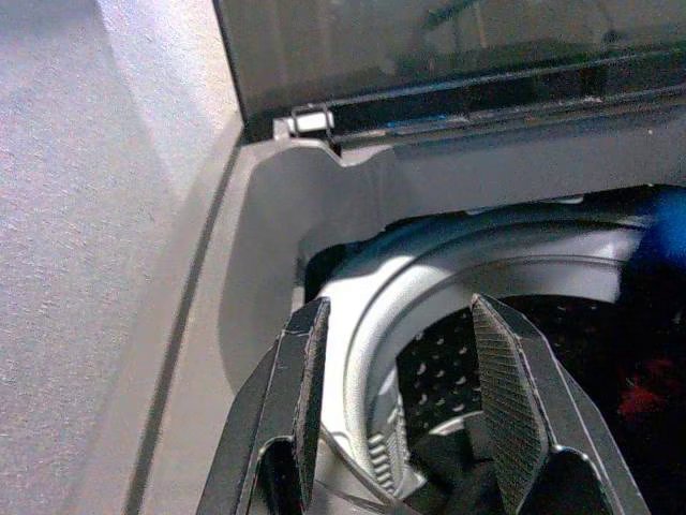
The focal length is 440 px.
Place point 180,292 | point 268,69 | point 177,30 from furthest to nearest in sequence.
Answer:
point 177,30 > point 268,69 > point 180,292

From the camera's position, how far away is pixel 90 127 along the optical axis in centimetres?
41.1

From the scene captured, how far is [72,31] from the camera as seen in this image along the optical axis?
1.340ft

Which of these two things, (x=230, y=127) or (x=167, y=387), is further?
(x=230, y=127)

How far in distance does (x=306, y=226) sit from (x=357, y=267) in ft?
0.291

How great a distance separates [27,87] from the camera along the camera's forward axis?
0.341 meters

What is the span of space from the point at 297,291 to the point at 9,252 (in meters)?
0.199

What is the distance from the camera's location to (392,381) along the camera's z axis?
47.5cm

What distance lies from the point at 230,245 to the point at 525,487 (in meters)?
0.182

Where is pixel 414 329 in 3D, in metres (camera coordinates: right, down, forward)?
(0.071, 0.076, 0.455)

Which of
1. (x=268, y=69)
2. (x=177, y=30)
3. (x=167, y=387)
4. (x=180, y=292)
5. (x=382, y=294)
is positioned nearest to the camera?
(x=167, y=387)

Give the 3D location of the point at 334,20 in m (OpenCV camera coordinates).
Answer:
(-0.008, -0.164, 0.303)

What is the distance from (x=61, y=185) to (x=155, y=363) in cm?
26.7

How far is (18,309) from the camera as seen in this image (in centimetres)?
29.6

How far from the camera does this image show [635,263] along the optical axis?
430 millimetres

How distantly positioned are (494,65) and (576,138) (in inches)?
3.26

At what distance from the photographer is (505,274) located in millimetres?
448

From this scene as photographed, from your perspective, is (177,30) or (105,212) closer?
(105,212)

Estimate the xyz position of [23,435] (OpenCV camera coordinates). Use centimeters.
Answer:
(-21.1, 11.7, 28.5)

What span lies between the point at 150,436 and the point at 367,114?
258 mm

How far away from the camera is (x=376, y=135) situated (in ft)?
1.072

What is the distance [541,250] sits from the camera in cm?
43.5

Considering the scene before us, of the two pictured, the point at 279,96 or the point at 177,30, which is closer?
the point at 279,96
